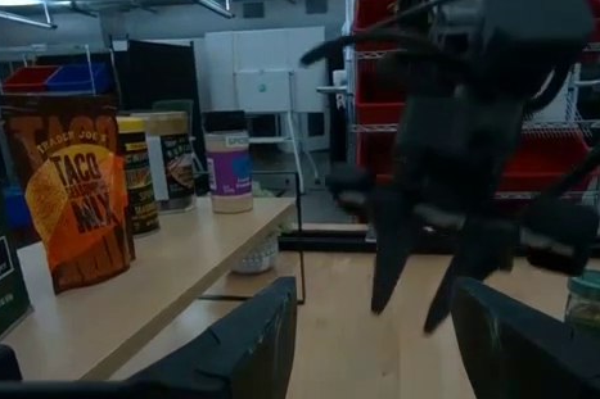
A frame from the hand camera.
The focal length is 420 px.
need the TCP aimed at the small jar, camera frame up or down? Down.
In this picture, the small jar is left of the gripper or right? Right.
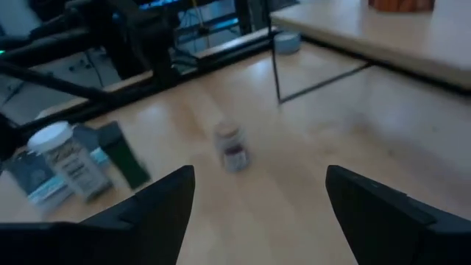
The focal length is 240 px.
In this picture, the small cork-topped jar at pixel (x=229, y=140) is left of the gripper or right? Left.
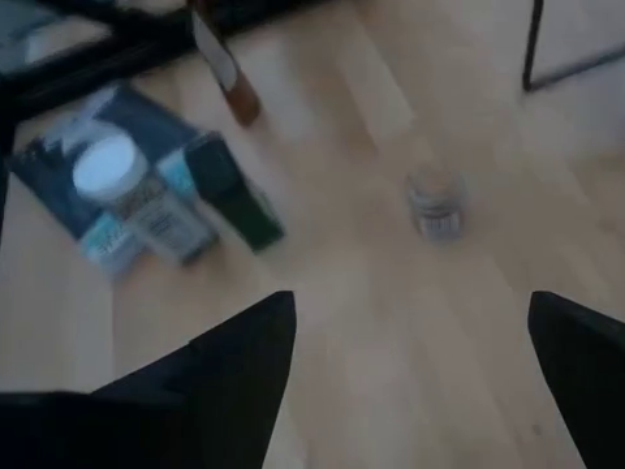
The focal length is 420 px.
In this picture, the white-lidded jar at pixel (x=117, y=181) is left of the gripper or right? Left.
